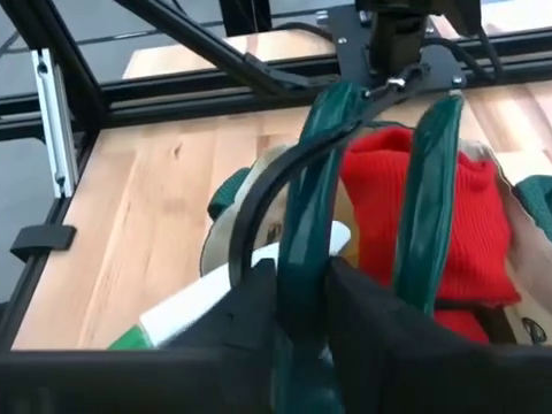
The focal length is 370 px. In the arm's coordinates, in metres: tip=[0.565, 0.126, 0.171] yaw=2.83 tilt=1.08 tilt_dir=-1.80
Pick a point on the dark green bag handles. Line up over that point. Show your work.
Dark green bag handles: at (309, 171)
Where the gripper would land: (301, 272)
Gap right in the picture ≈ 0.006 m
Gap up in the picture ≈ 0.019 m
Picture right, in the arm's axes = (cos(yaw), sin(yaw)) = (cos(2.83), sin(2.83)) = (-0.952, 0.307)
Picture up, in the arm's axes = (-sin(yaw), cos(yaw)) = (-0.307, -0.952)
Move = gap right × picture right + gap up × picture up = 0.006 × (-0.952, 0.307) + 0.019 × (-0.307, -0.952) = (-0.012, -0.016) m
New position = tip + move = (0.565, 0.126) + (-0.012, -0.016) = (0.553, 0.110) m
Length of the move = √((-0.012)² + (-0.016)²) = 0.02000 m
Lined up before the move (within 0.02 m)? 0.02000 ≥ 0.02, so no
